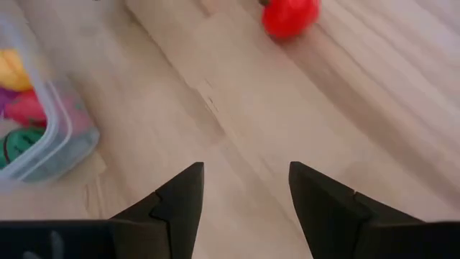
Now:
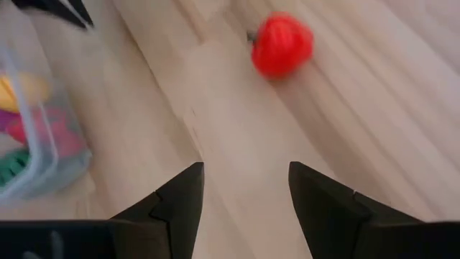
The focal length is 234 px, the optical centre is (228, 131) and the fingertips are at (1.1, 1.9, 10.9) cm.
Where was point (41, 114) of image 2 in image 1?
[53, 93]
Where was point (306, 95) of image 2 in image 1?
[317, 55]
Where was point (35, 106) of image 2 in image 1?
[47, 84]
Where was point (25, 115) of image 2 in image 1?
[39, 90]
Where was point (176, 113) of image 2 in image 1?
[190, 85]
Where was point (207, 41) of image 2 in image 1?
[213, 13]
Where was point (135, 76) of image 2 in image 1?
[142, 55]
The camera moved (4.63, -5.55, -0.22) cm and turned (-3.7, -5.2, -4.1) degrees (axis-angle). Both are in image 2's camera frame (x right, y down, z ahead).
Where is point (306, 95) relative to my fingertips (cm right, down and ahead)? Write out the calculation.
In image 1: (317, 55)
Lens distortion: small
Without the rotation = (317, 55) rotated by (3.7, 5.2, 4.1) degrees = (351, 42)
Disparity in y = 42 - 95 = -53 px
Pixels from centre = 42 - 131 = -89 px
Depth = (focal length · move down - pixels from centre · move ahead) / disparity = (234 · (-5.55) - (-89) · (-0.22)) / (-53) = (-1298.7 - 19.58) / (-53) = -1318.28 / (-53) = 24.9 cm
Right of the camera = (x - centre x) · depth / focal length = (306 - 228) · 24.9 / 234 = 8.3 cm
Down from the camera = (y - centre y) · depth / focal length = (95 - 131) · 24.9 / 234 = -3.8 cm
Offset = (right, down, depth) - fingertips = (8.3, -3.8, 24.9) - (1.1, 1.9, 10.9) = (7.2, -5.7, 14.0) cm
Between the fingers? no
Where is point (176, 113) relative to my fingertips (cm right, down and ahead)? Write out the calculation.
In image 1: (190, 85)
Lens distortion: small
Without the rotation = (190, 85) rotated by (3.7, 5.2, 4.1) degrees = (215, 68)
Disparity in y = 68 - 113 = -45 px
Pixels from centre = 68 - 131 = -63 px
Depth = (focal length · move down - pixels from centre · move ahead) / disparity = (234 · (-5.55) - (-63) · (-0.22)) / (-45) = (-1298.7 - 13.86) / (-45) = -1312.56 / (-45) = 29.2 cm
Right of the camera = (x - centre x) · depth / focal length = (176 - 228) · 29.2 / 234 = -6.5 cm
Down from the camera = (y - centre y) · depth / focal length = (113 - 131) · 29.2 / 234 = -2.2 cm
Offset = (right, down, depth) - fingertips = (-6.5, -2.2, 29.2) - (1.1, 1.9, 10.9) = (-7.6, -4.1, 18.3) cm
Between the fingers? no
